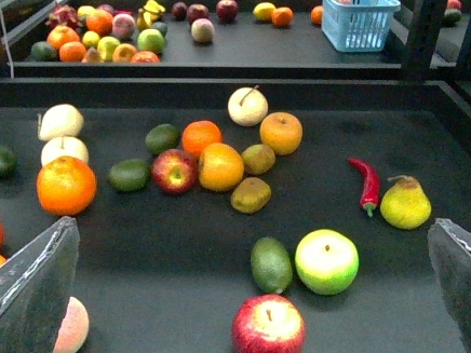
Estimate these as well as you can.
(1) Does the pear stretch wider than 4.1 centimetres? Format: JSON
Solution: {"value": true}
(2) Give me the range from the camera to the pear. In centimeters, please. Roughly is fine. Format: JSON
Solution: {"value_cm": 68}
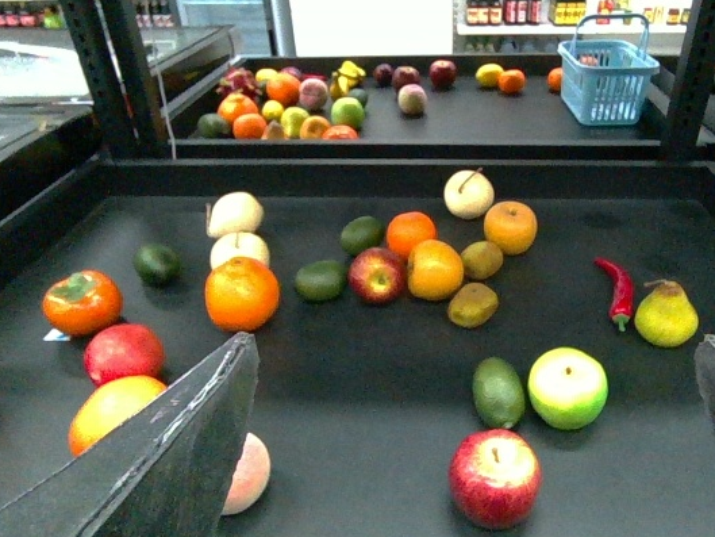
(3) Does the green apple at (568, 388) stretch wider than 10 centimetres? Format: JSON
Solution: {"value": false}
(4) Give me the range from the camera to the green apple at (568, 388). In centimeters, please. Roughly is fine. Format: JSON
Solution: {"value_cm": 57}
